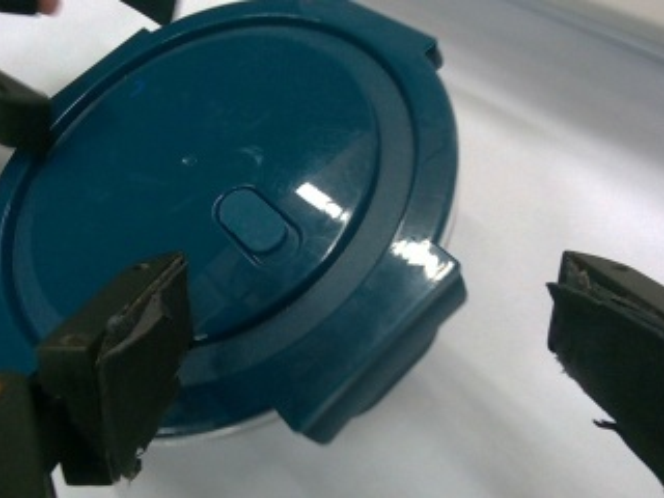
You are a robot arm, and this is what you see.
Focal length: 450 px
point column 395, row 77 camera range: 11.2 cm
shallower of point column 208, row 42 and point column 214, row 214: point column 214, row 214
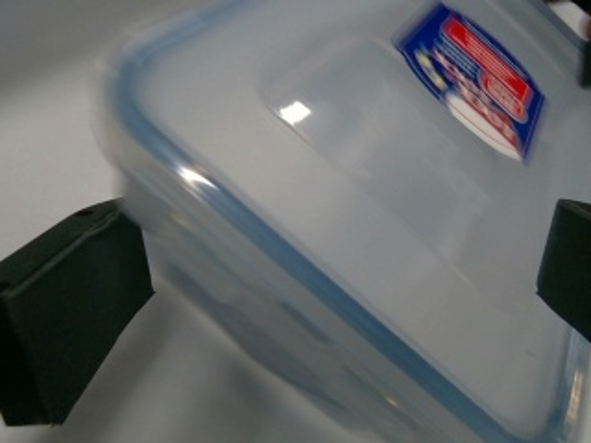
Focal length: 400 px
point column 98, row 196 camera range: 13.4 cm
shallower of point column 106, row 377 and point column 132, row 19: point column 106, row 377
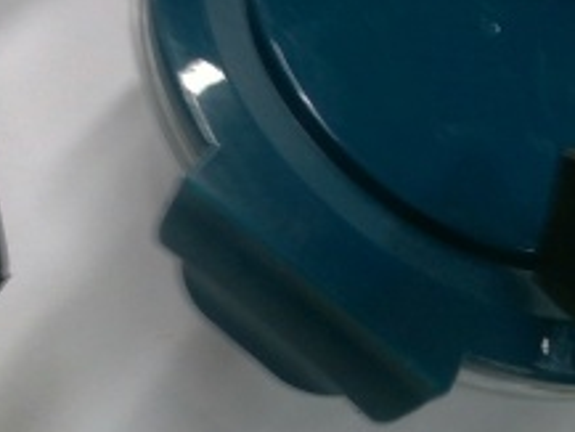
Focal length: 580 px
point column 43, row 25 camera range: 17.1 cm
shallower of point column 250, row 361 and point column 324, row 70: point column 324, row 70
